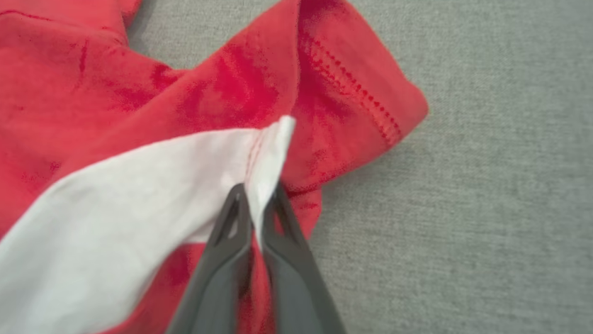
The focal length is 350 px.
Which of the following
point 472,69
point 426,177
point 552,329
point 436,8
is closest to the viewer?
point 552,329

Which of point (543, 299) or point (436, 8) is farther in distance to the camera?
point (436, 8)

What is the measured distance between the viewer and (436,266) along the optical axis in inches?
4.60

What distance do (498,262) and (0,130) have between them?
18.0cm

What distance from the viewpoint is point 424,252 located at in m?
0.119

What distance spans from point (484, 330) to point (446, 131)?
2.72 inches

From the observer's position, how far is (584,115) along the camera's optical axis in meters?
0.144

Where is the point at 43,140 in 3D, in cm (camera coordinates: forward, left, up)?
(11.5, 9.2, 1.0)

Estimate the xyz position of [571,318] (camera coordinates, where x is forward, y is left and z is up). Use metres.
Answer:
(0.110, -0.078, -0.043)

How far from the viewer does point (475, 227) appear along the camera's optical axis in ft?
0.403

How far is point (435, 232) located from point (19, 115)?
157 millimetres

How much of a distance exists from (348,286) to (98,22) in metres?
0.150

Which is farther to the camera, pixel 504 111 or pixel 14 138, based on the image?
pixel 504 111

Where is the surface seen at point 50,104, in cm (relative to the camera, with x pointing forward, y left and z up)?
(12.4, 9.6, 2.5)

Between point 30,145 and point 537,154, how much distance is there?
182 mm

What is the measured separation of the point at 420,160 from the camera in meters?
0.135

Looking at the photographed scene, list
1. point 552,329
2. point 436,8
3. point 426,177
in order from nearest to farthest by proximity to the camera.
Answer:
point 552,329, point 426,177, point 436,8

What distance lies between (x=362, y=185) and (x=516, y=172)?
5.2 cm

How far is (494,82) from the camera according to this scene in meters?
0.153

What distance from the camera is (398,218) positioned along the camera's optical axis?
0.125 metres

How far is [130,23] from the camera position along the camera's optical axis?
187 millimetres

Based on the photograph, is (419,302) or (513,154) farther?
(513,154)

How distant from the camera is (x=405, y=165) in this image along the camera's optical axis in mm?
135
